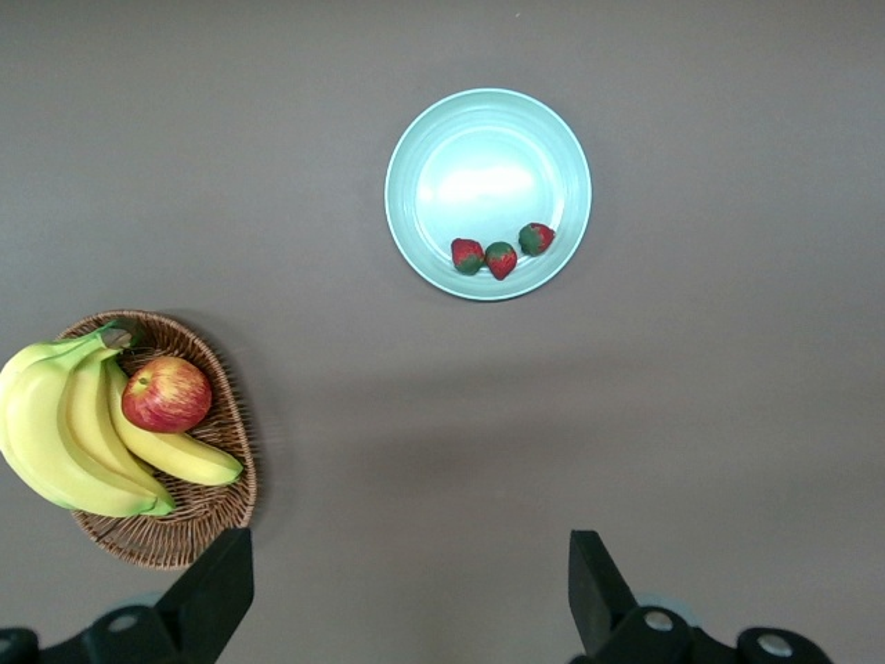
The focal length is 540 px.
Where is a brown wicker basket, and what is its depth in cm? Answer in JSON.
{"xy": [155, 542], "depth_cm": 57.6}
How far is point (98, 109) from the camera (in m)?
0.527
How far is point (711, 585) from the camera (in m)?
0.588
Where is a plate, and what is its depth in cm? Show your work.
Position in the image: (487, 165)
Edges: (488, 89), (488, 299)
Span in the image = 299 - 89 = 210 px
Real span ≈ 19.7 cm
Distance = focal length * real span / span in the image = 540 * 19.7 / 210 = 50.7 cm
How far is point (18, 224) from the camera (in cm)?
54.5
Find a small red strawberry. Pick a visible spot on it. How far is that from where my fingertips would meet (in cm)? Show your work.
Where the fingertips would meet: pixel (413, 540), depth ≈ 16.4 cm
Small red strawberry: pixel (535, 235), depth ≈ 50.8 cm
Ahead = object depth - fingertip depth = 50.8 - 16.4 = 34.4 cm
Right of the fingertips ≈ 9.5 cm
Down from the fingertips ≈ -15.9 cm
Straight-line distance = sqrt(ahead^2 + right^2 + down^2) = sqrt(34.4^2 + 9.5^2 + (-15.9)^2) = 39.1 cm
